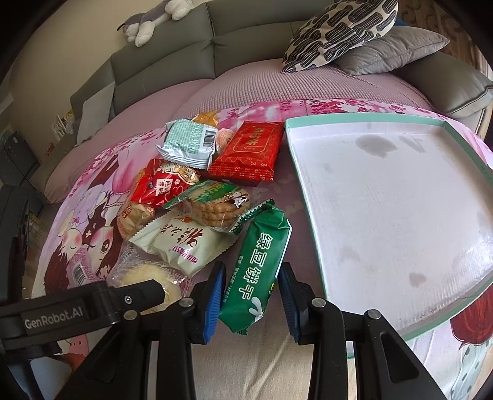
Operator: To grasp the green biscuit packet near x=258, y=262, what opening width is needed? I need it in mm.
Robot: 24 mm
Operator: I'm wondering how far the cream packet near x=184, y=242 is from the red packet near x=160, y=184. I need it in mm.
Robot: 70 mm
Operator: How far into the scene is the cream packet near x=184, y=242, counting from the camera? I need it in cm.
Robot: 13.4 cm
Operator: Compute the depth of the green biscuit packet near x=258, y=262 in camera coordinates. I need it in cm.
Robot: 10.2 cm
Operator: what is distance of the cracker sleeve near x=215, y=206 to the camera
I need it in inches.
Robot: 5.5 in
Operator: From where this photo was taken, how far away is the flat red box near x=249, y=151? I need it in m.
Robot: 0.171 m
